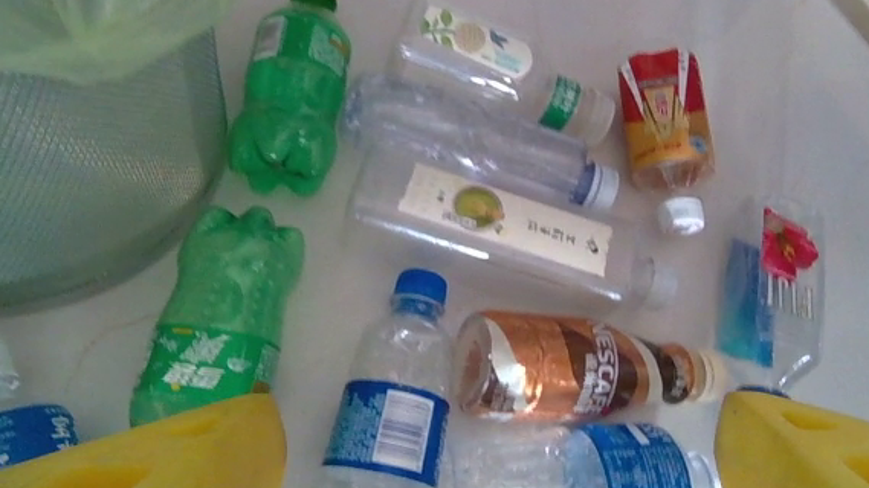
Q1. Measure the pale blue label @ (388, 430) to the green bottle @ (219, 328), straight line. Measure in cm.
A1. Looks like 9.2 cm.

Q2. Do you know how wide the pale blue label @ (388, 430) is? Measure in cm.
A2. About 5.2 cm across.

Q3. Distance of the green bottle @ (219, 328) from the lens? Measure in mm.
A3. Approximately 278 mm.

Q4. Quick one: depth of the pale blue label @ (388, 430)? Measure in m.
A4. Roughly 0.279 m.

